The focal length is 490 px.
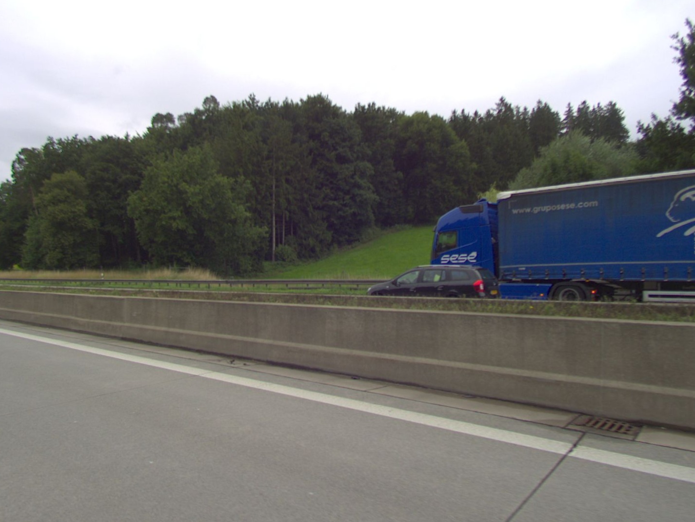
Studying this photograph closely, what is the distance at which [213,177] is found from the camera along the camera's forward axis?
54.6 meters

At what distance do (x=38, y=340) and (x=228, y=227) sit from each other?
45534mm

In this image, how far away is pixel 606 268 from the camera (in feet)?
51.9

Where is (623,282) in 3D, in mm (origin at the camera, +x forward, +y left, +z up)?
(16113, -8690, -683)

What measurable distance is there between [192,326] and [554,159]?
3069 cm

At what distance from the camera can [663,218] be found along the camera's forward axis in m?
15.0

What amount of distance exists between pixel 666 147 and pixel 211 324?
2940cm

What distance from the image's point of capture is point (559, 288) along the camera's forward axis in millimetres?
13232

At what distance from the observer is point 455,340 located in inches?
245

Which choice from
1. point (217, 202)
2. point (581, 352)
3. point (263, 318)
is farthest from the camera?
point (217, 202)

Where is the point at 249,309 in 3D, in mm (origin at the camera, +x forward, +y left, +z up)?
(8580, 1772, -844)

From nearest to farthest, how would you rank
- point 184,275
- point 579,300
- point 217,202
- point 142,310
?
1. point 579,300
2. point 142,310
3. point 184,275
4. point 217,202

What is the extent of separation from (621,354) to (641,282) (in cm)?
1181

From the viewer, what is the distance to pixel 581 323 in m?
5.40

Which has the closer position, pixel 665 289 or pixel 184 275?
pixel 665 289

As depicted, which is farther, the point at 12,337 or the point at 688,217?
the point at 688,217

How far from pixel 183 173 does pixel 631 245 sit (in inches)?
1914

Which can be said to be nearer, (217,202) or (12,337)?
(12,337)

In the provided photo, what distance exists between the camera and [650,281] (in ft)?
49.8

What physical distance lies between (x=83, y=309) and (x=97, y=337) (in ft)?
4.25

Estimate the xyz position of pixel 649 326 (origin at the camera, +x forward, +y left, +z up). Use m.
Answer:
(5.05, -2.97, -0.63)

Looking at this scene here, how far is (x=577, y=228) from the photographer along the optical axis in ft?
53.6

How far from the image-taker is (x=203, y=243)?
57.1 metres
